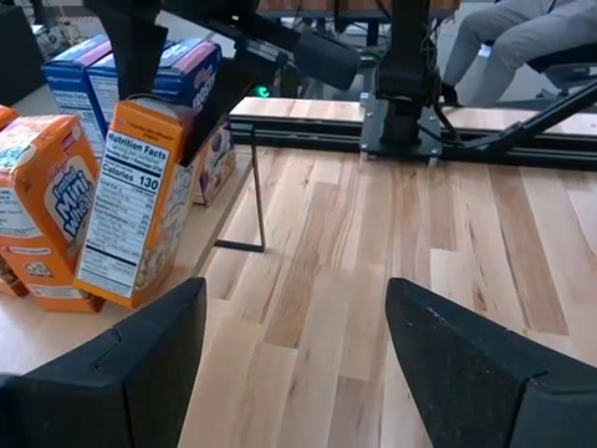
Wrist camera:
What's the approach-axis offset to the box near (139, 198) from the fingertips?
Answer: 129 millimetres.
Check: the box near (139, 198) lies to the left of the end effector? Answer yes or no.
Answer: Yes.
